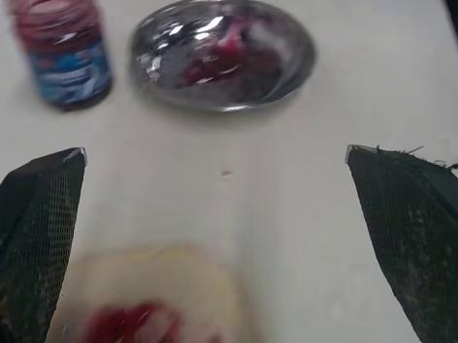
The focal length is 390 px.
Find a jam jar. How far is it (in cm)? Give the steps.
Pixel: (51, 7)
Edges: (27, 53), (101, 28)
Span in the image = √((101 - 27)² + (53 - 28)²) = 78 px
Actual span ≈ 4.9 cm
Distance = focal length × actual span / span in the image = 390 × 4.9 / 78 = 24.5 cm
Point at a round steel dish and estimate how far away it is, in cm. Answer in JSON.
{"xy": [172, 36], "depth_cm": 30.2}
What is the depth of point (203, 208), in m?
0.217
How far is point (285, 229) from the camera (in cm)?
20.6
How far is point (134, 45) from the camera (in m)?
0.285
